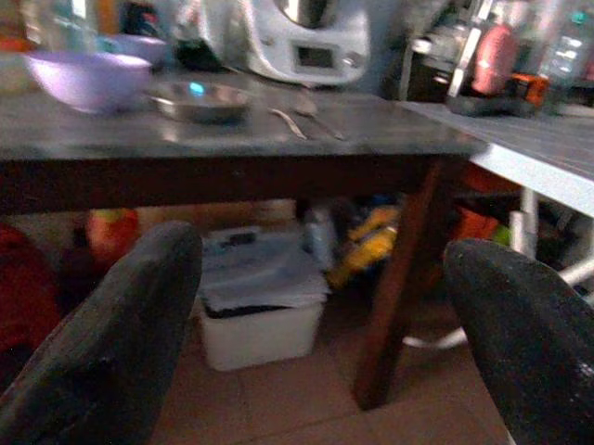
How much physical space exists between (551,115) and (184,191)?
0.924 metres

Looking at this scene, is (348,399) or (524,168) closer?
(524,168)

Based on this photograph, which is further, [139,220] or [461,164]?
[139,220]

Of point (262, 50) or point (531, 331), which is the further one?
point (262, 50)

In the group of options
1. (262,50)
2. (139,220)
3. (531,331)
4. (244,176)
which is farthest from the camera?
(139,220)

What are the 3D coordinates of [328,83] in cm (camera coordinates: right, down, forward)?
(6.1, -31.3, 85.2)

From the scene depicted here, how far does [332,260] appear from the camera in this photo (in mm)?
1128

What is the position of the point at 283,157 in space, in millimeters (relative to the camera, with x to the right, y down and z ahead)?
(-23, -85, 491)

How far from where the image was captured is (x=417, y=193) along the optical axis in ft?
2.119

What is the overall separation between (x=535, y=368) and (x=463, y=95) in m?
0.985

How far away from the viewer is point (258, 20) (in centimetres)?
82.7

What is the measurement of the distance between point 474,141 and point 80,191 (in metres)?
0.557

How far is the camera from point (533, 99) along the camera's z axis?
889 mm

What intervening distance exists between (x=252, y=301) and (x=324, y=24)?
2.213ft

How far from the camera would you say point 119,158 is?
428mm

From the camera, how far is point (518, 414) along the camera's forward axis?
0.236ft

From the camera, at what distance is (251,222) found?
1065mm

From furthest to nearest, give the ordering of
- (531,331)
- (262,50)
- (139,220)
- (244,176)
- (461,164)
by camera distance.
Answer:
(139,220) → (262,50) → (461,164) → (244,176) → (531,331)

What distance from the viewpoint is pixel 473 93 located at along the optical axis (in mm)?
904

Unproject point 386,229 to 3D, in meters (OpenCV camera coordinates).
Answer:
(0.224, 0.019, 0.992)

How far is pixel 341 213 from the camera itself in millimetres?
1154

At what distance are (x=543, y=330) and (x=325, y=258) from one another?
1.043 meters

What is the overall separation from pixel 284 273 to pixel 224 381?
1.063ft
